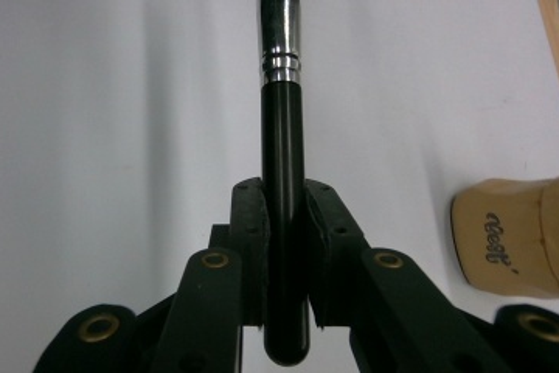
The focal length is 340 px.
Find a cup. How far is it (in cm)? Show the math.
Location: (516, 246)
Endpoints: (515, 181), (515, 296)
Span in pixels = 296 − 181 = 115 px
True span ≈ 7.6 cm
Depth = focal length × true span / span in pixels = 340 × 7.6 / 115 = 22.5 cm
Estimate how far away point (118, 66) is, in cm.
18.2
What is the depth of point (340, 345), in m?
0.20
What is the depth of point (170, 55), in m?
0.20
